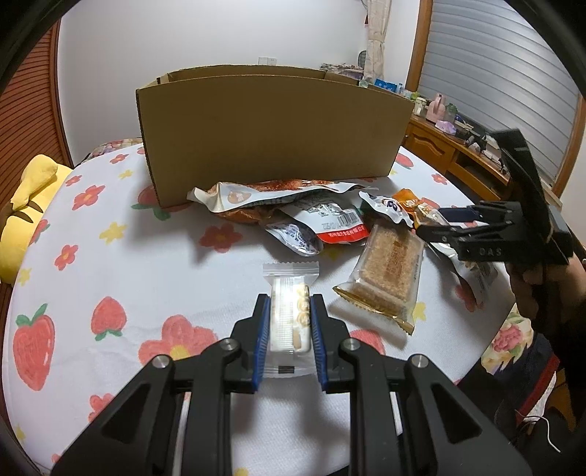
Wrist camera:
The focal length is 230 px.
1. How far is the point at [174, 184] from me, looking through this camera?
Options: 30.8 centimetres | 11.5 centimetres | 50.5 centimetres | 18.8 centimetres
18.8 centimetres
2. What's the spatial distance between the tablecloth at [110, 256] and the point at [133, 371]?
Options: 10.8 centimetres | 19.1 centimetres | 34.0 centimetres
10.8 centimetres
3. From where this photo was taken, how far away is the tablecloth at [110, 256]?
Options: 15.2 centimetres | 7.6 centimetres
15.2 centimetres
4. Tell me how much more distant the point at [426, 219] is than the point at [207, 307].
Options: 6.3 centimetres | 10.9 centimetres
6.3 centimetres
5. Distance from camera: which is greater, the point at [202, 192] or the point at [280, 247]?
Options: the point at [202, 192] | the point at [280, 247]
the point at [280, 247]
